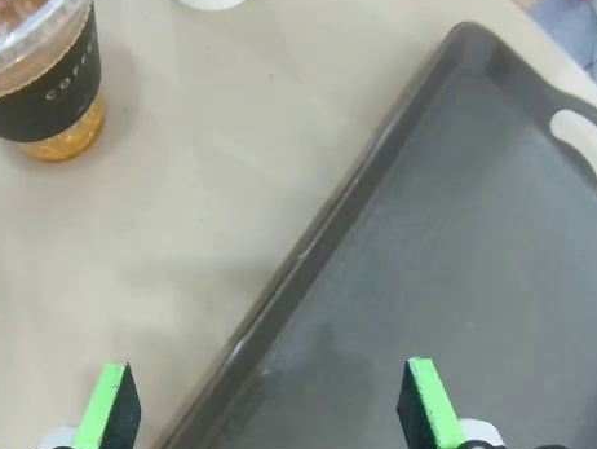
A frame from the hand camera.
The depth gap between the spot at 120,430 and the farther spot at 553,311 is 18.3 cm.
In camera coordinates, the spot at 397,382 has a depth of 25.9 cm.
In camera coordinates, the spot at 31,369 has a depth of 21.7 cm.
Looking at the spot at 552,76 and the spot at 428,373, the one further back is the spot at 552,76.
